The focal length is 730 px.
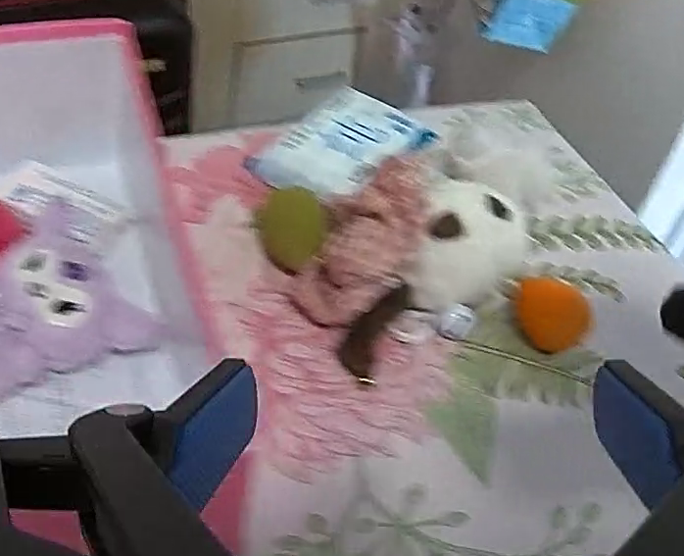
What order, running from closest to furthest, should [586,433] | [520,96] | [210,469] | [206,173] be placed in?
[210,469], [586,433], [206,173], [520,96]

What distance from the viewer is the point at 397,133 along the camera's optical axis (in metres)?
0.516

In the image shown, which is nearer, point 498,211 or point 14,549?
point 14,549

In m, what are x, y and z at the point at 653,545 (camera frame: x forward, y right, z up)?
(0.067, 0.031, -0.028)

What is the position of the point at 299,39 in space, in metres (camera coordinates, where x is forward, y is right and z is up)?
(1.262, -0.081, 0.424)

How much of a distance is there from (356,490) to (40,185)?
25.4 centimetres

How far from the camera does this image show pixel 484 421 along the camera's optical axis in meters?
0.387

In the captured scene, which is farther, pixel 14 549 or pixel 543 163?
pixel 543 163

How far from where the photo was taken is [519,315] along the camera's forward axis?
422 mm

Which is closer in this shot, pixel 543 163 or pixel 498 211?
pixel 498 211

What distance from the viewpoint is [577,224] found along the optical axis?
0.513m

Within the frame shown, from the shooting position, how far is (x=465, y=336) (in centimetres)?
42.6

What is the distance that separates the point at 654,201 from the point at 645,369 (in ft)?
1.773

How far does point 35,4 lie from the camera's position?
2.705 ft

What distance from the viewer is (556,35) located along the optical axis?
971mm

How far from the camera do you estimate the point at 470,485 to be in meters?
0.358

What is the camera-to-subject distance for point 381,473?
14.06 inches

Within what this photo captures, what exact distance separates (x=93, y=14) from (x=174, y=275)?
66.6 cm

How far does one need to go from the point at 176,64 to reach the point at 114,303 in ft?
2.071

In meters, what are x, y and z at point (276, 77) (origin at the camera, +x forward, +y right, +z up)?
(1.307, -0.123, 0.365)

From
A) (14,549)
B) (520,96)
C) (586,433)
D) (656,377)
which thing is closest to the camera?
(14,549)

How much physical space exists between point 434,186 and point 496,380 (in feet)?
0.388

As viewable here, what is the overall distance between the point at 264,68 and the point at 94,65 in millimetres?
907
